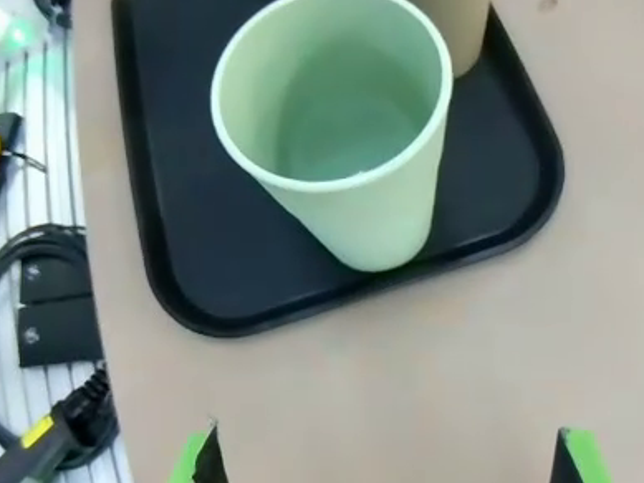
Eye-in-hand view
Q: Which is nearer to the camera, would you say: point column 86, row 95 or point column 487, row 313?
A. point column 86, row 95 B. point column 487, row 313
A: B
Q: Tell me the distance from the viewpoint to point column 322, row 396.
A. 33.5 cm B. 73.1 cm C. 49.5 cm
A: A
Q: Judge whether point column 202, row 338 lies more than 18 cm away from the camera.
A. Yes B. No
A: A
Q: how far away is point column 7, row 435 from the camera in this shot
A. 101.4 cm B. 51.7 cm
A: B
Q: Is the separation between point column 90, row 176 and the camera under 30 cm?
A. No B. Yes
A: A
Q: Checking: how far is point column 475, row 55 from my camera right now?
A. 17.5 cm B. 36.2 cm
A: B
Q: what is distance between point column 90, row 176 and point column 86, row 95
A. 7.1 cm B. 4.5 cm C. 2.9 cm D. 11.2 cm
A: A
